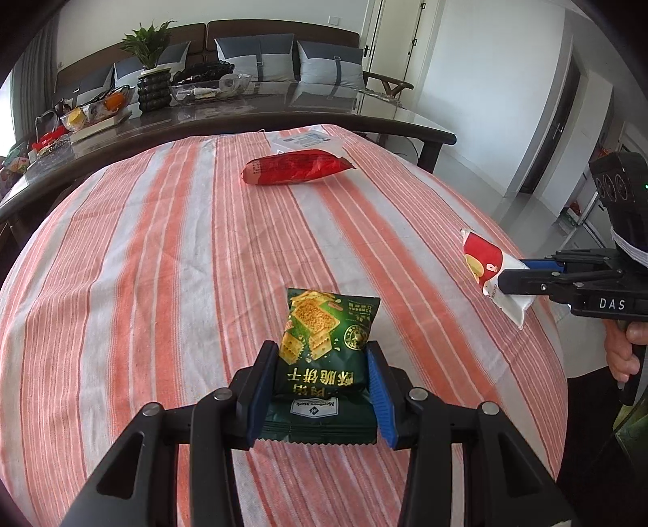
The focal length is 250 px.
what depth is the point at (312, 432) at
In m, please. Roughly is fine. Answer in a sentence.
The depth of the point at (312, 432) is 0.09m.
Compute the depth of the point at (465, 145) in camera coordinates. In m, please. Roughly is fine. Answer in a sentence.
The point at (465, 145) has a depth from the camera of 1.86m.
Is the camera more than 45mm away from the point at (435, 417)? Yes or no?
yes
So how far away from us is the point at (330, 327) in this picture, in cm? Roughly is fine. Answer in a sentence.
The depth of the point at (330, 327) is 11cm.
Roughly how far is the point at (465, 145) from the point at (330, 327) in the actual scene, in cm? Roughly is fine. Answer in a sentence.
The distance separating the point at (465, 145) and the point at (330, 327) is roughly 262cm.
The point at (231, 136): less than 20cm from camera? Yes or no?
no
